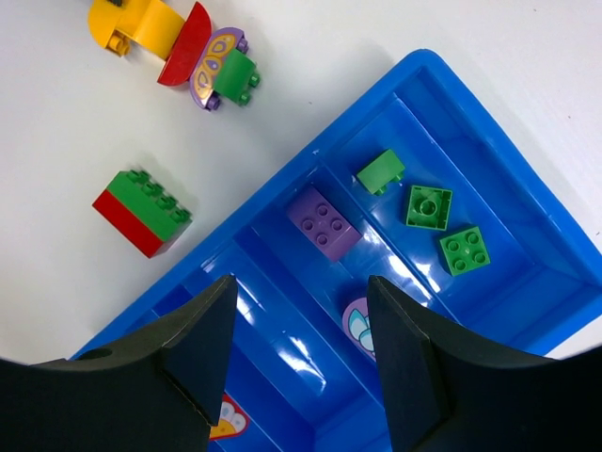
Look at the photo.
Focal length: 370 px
Seen from the reverse side of a transparent slide of this photo, which side of the purple brick at (324, 223) is the green-on-red brick at (142, 212) on: right or left? Answer: Right.
If every pixel's x is replaced by the image width minus x, which side of the green-on-red brick at (142, 212) does the purple brick at (324, 223) land on, right or left? Answer: Left.
